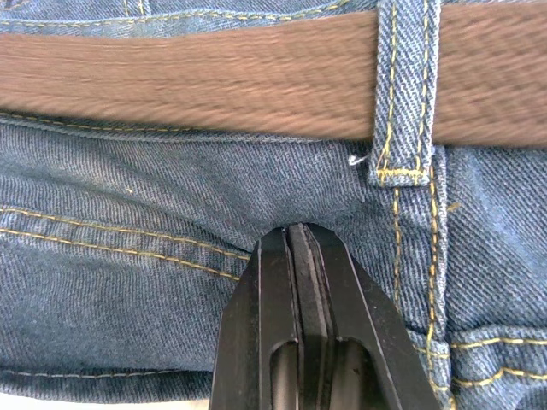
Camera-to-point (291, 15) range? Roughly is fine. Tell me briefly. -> Close to 8 cm.
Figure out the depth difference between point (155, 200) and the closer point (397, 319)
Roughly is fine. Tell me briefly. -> About 4 cm further away.
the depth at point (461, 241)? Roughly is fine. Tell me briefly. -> About 8 cm from the camera.
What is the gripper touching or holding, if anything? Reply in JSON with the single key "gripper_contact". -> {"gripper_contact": "blue fabric"}
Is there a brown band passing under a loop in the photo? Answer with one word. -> Yes
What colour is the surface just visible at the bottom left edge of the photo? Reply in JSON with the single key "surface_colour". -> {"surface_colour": "white"}
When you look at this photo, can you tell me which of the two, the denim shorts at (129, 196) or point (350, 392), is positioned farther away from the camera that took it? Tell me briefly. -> Looks like the denim shorts at (129, 196).
